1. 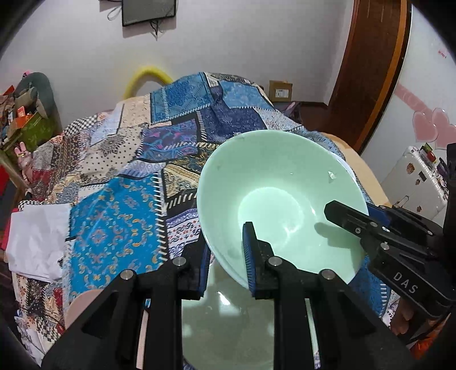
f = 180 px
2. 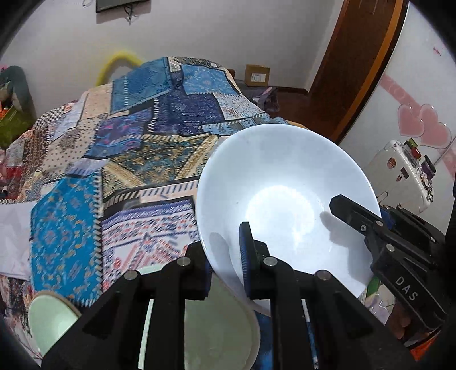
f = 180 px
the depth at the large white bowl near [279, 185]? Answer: 15.6 centimeters
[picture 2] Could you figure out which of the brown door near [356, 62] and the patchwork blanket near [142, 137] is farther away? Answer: the brown door
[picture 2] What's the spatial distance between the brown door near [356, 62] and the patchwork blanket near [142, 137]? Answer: 202.2 centimeters
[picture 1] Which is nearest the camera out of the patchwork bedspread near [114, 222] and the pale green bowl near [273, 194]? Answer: the pale green bowl
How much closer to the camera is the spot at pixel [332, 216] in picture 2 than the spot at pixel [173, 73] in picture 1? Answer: 104.0 centimeters
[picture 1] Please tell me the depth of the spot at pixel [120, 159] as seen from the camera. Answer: 45.8 centimeters
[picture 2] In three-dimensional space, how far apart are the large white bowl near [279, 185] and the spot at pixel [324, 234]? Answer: 6.3 centimeters
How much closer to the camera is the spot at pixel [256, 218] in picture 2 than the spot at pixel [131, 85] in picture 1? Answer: 95.1 centimeters
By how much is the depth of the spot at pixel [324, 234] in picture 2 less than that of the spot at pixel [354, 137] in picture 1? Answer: 145.3 centimeters
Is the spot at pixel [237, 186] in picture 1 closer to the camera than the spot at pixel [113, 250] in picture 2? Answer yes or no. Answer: yes
